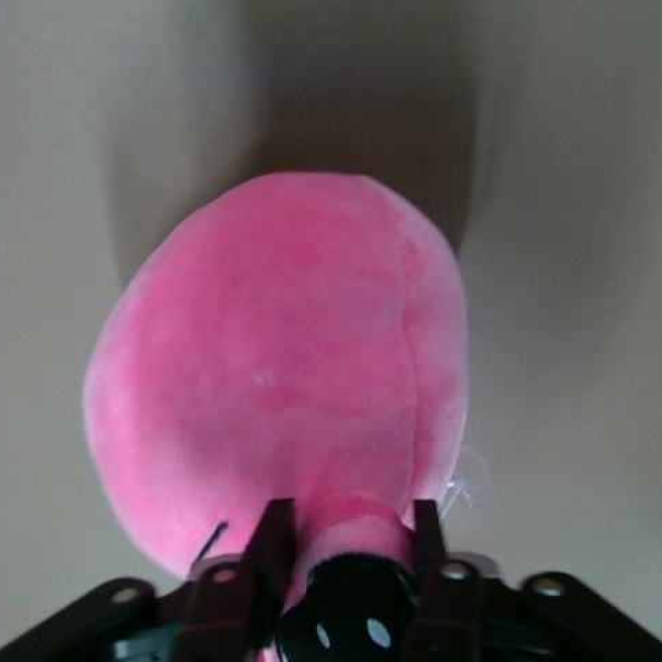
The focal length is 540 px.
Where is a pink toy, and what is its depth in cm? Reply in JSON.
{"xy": [280, 355], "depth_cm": 17.2}
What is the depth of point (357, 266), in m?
0.189
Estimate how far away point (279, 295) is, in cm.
18.1
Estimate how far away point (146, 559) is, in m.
0.410
